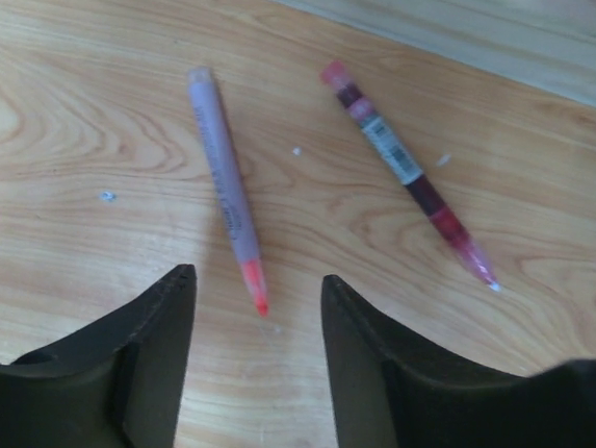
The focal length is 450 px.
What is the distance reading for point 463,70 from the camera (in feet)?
0.651

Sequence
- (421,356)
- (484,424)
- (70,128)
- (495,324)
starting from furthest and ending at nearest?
(495,324) > (70,128) > (421,356) > (484,424)

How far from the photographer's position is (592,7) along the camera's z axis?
0.148m

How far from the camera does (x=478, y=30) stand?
0.548 ft

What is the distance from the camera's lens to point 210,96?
0.593 ft

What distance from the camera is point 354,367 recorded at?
9.5 centimetres

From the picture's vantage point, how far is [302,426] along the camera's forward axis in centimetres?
20.1

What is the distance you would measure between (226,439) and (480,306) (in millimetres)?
127

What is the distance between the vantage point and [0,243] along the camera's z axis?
0.183 m

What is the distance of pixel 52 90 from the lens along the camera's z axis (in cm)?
18.2

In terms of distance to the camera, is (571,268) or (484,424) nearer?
(484,424)

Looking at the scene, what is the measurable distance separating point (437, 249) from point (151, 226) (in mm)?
125

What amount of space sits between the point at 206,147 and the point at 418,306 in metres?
0.115

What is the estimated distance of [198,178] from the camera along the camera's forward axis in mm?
190

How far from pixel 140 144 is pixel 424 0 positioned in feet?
0.401

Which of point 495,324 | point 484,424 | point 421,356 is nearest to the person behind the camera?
point 484,424

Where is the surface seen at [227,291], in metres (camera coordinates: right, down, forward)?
(-0.031, 0.029, 0.194)

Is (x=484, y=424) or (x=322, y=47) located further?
(x=322, y=47)

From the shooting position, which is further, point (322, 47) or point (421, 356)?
point (322, 47)

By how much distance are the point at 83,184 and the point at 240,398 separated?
0.116 metres

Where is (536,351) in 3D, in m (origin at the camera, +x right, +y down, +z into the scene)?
(0.106, 0.057, 0.209)

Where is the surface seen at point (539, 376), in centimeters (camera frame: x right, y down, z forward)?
(2.1, 1.3, 4.1)

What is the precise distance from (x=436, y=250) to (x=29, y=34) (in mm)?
198
